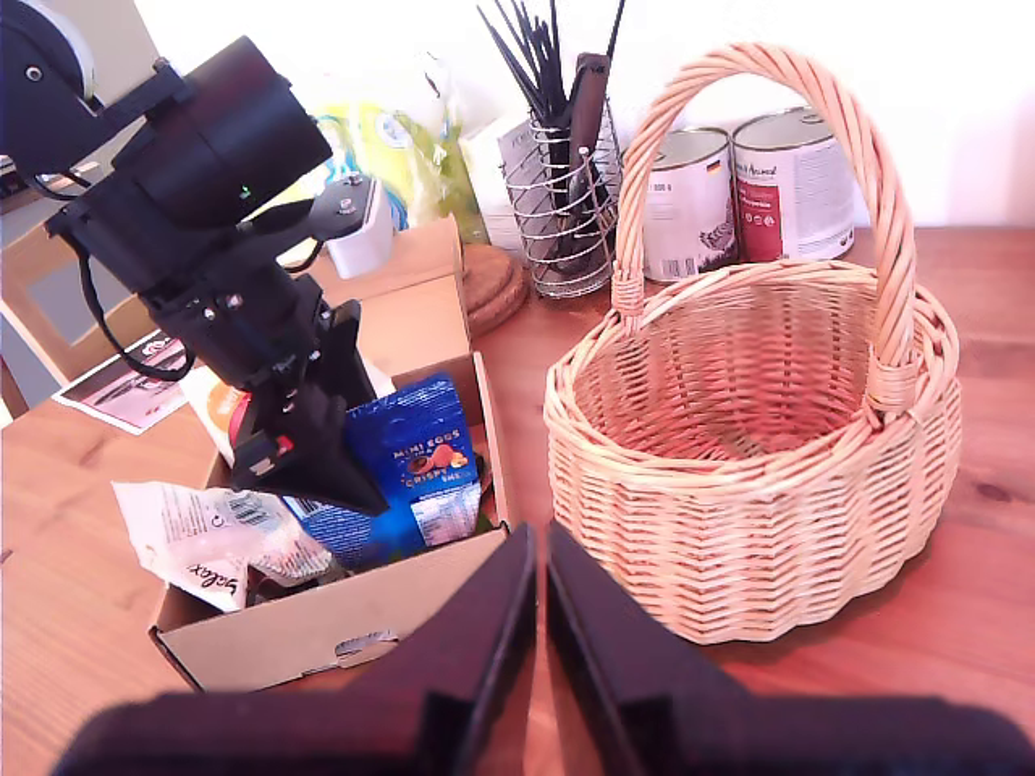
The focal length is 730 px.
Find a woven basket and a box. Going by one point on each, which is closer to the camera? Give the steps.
Woven basket: pixel (760, 469), depth: about 29.9 cm
Box: pixel (293, 639), depth: about 40.1 cm
Depths: 29.9 < 40.1
Answer: woven basket
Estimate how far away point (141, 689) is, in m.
0.446
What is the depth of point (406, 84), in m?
0.755
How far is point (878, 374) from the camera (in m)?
0.300
